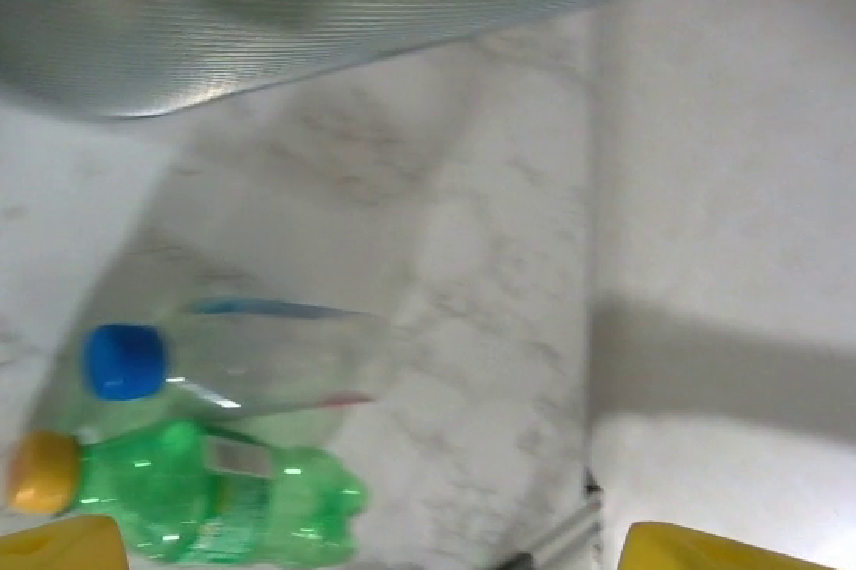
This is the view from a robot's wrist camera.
Operator: Which of the blue-capped bottle located at (249,356) or the yellow cap located at (42,486) sits with a smaller gap to the image's lower border?
Options: the yellow cap | the blue-capped bottle
Robot: the yellow cap
Operator: Which fits the blank to make this false, farther from or closer to: 'the yellow cap located at (42,486) is ___ the camera than the blue-capped bottle located at (249,356)'?
Options: closer to | farther from
Robot: farther from
Operator: If the yellow cap located at (42,486) is pushed straight away from the green bottle located at (193,494), which way does the yellow cap located at (42,486) slide in the image, left or right?
Options: left | right
Robot: left
Operator: If this image were split down the middle into two tiles, which tile would lack the yellow cap located at (42,486), left or right?
Options: left | right
Robot: right
